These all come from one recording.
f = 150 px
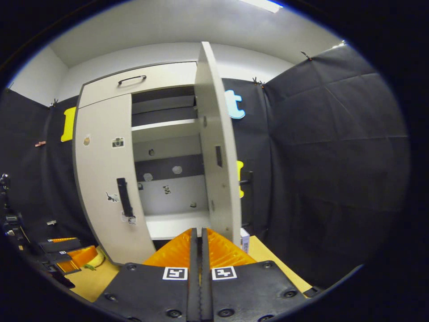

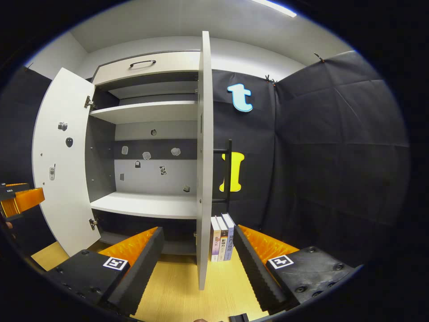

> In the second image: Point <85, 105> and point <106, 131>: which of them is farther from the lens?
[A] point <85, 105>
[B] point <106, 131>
[B] point <106, 131>
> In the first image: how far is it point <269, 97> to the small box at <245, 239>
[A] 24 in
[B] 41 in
[B] 41 in
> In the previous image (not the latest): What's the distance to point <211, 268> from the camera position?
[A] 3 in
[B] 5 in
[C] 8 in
[A] 3 in
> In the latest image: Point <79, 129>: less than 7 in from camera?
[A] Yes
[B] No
[B] No
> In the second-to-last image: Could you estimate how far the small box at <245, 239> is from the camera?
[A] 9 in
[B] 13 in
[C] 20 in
[C] 20 in
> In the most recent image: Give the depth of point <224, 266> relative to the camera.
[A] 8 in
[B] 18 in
[B] 18 in
